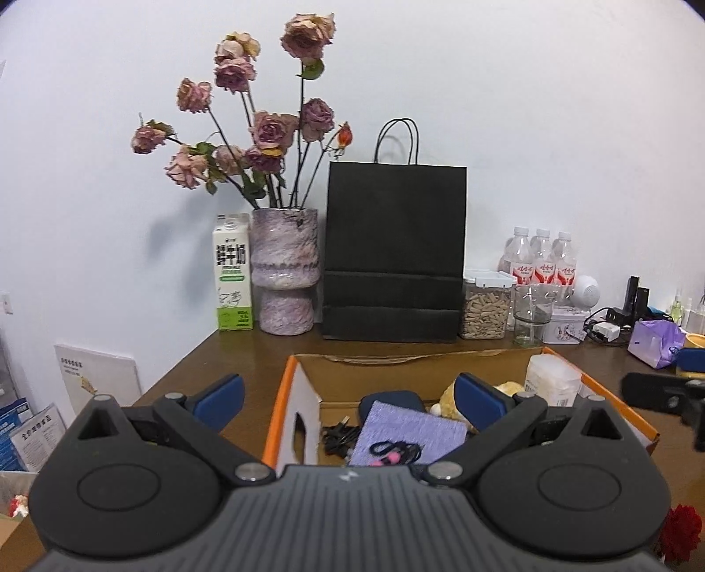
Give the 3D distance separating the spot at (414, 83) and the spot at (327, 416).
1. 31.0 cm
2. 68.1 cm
2. 68.1 cm
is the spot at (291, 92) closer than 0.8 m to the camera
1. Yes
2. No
1. Yes
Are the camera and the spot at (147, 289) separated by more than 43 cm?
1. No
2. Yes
2. Yes
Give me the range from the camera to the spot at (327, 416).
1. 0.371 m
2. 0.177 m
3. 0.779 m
1. 0.371 m
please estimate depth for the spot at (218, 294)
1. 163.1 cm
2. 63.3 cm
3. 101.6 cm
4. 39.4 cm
2. 63.3 cm
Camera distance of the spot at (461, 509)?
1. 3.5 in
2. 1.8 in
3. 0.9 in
2. 1.8 in
